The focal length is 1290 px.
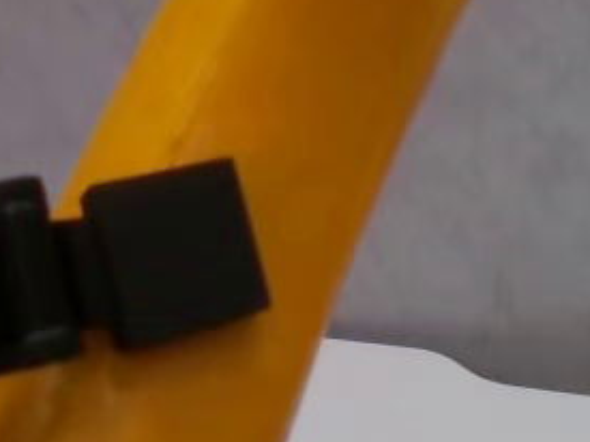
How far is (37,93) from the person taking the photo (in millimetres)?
760

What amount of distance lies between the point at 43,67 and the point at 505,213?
29.3 centimetres

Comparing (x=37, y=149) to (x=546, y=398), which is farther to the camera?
(x=37, y=149)

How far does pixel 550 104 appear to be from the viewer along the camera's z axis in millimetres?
571

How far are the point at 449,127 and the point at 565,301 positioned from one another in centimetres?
9.8

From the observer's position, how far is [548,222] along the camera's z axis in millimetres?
594

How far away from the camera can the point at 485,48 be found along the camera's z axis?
0.580 meters

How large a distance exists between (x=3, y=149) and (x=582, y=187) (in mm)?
375

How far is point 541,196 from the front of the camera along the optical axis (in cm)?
59.0

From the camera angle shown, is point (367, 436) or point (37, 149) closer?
point (367, 436)

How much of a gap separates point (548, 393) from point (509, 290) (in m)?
0.058

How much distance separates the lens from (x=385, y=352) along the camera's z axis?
0.656 meters

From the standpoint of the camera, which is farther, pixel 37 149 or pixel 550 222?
pixel 37 149

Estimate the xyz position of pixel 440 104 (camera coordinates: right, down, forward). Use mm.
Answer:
(68, -55, 605)

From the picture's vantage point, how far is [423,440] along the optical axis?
0.570 metres

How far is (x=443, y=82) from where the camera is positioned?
600 millimetres

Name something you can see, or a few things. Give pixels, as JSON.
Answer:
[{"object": "banana", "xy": [288, 97]}]

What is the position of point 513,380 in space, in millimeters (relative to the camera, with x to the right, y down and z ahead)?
(108, 79, 638)
